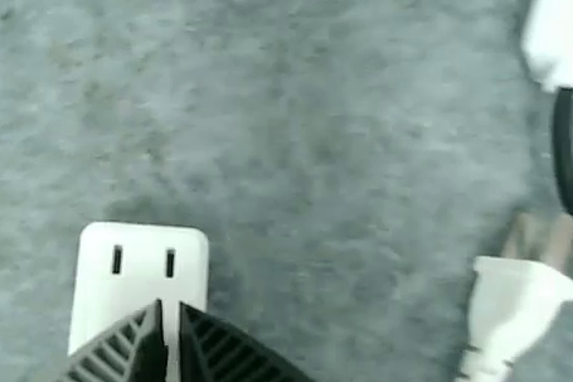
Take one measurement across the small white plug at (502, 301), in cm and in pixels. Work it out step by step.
Real size ≈ 2.1 cm
Edges: (476, 281), (544, 333)
Apparent size = √((544 − 476)² + (333 − 281)²) = 86 px
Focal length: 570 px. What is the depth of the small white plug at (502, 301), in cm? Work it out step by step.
Depth = focal length × real size ÷ apparent size = 570 × 2.1 ÷ 86 = 13.9 cm
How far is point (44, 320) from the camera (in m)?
0.145
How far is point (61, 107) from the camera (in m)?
0.154
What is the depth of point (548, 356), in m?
0.153
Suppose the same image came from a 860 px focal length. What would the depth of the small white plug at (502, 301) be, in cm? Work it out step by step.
Depth = focal length × real size ÷ apparent size = 860 × 2.1 ÷ 86 = 21.0 cm
